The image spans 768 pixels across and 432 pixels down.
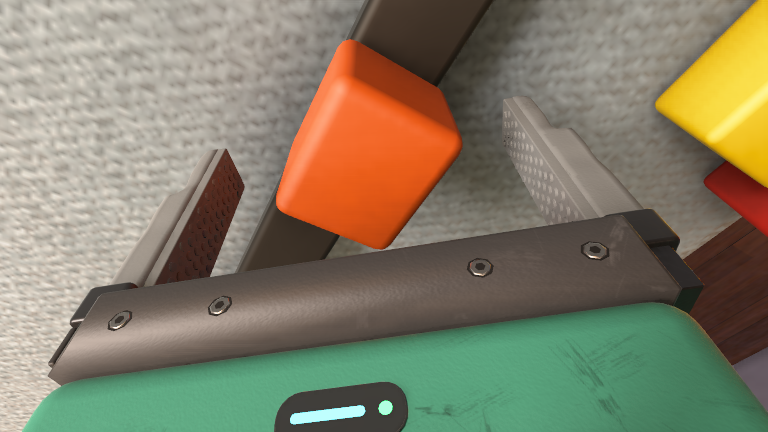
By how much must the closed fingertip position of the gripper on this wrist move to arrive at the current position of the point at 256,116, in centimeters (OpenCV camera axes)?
(-5.1, -1.6, 1.7)

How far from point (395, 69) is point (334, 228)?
0.058 m

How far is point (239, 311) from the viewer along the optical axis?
0.075 m

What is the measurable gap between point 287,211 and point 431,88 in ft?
0.219

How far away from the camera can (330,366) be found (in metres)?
0.062

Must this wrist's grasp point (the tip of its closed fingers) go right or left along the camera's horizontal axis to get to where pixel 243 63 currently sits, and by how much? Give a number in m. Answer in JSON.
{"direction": "left", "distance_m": 0.051}

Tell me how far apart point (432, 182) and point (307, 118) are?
4.9 centimetres

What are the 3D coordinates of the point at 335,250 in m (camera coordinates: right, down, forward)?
(-0.029, 0.020, 0.231)

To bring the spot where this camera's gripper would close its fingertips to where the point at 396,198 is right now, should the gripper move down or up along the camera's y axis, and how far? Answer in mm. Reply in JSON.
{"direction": "down", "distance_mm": 24}

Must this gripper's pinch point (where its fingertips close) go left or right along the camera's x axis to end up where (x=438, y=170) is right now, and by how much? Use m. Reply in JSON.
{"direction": "right", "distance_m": 0.024}

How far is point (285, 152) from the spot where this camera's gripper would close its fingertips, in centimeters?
5.0

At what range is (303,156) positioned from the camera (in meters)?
0.117

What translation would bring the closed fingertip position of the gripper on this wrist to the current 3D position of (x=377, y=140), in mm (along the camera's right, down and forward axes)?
(6, 7, -49)

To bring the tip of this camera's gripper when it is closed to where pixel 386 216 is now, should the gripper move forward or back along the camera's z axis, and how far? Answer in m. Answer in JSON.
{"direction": "back", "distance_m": 0.031}

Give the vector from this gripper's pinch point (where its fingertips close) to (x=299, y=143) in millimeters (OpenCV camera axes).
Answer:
(-20, 6, -37)

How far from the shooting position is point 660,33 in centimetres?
16.3

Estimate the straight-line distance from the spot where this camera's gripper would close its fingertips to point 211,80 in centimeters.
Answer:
7.3

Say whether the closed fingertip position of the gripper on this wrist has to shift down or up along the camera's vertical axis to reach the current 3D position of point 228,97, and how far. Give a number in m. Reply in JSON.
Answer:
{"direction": "up", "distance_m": 0.023}

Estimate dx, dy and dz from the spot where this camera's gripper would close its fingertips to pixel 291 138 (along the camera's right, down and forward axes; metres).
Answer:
(-0.036, -0.008, 0.024)

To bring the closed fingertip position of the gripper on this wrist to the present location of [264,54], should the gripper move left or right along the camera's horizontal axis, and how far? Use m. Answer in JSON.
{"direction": "left", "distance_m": 0.042}
